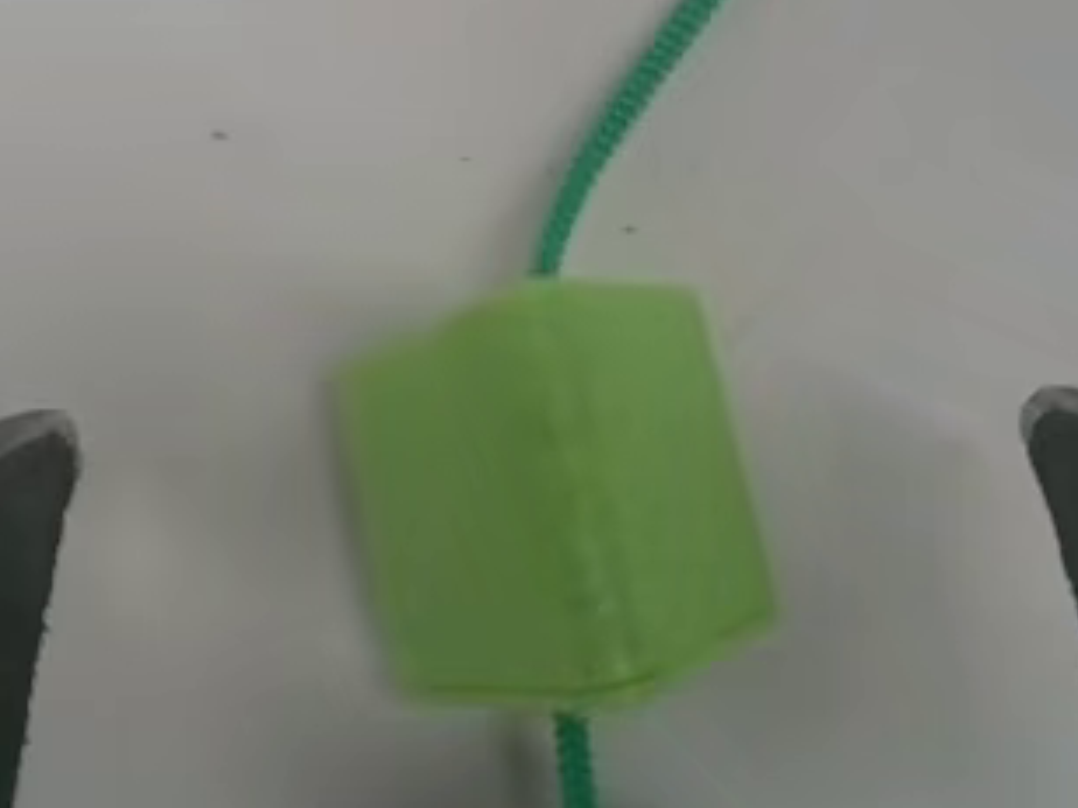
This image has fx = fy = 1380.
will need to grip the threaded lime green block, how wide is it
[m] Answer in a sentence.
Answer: The width of the threaded lime green block is 0.028 m.
